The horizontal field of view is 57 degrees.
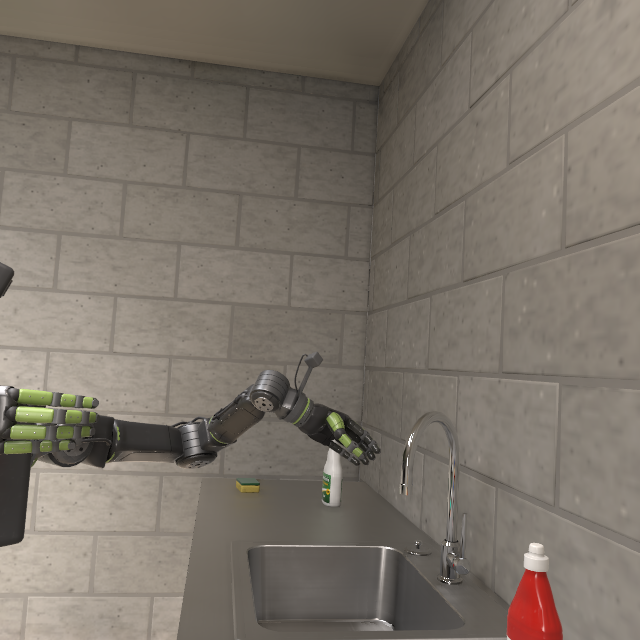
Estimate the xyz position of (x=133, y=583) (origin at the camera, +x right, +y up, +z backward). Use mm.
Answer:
(-703, -993, -2242)

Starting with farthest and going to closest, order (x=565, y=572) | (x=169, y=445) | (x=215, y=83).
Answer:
(x=215, y=83)
(x=169, y=445)
(x=565, y=572)

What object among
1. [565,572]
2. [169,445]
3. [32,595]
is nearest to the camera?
[565,572]

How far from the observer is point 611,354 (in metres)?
0.91

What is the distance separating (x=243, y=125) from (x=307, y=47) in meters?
0.40

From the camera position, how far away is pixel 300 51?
7.514 ft

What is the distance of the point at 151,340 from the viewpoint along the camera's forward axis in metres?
2.31

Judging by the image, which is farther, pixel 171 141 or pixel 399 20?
pixel 171 141

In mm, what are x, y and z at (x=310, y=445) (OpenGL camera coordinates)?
(-38, -503, -2386)

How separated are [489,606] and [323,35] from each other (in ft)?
6.29

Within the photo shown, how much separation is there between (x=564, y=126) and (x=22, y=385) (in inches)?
79.52

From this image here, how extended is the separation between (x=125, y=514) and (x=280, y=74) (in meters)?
1.86

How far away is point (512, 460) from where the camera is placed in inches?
46.51

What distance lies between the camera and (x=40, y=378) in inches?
87.98

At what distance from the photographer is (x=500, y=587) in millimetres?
1194

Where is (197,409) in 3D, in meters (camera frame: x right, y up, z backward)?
(-0.478, -0.349, -2.322)

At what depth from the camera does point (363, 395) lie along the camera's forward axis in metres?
2.44

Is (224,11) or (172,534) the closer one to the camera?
(224,11)

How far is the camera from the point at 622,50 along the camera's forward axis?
0.93 metres

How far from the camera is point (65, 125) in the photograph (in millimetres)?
2311

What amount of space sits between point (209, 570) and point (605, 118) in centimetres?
113.3

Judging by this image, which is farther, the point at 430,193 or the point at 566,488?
the point at 430,193

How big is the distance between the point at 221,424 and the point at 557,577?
679 mm
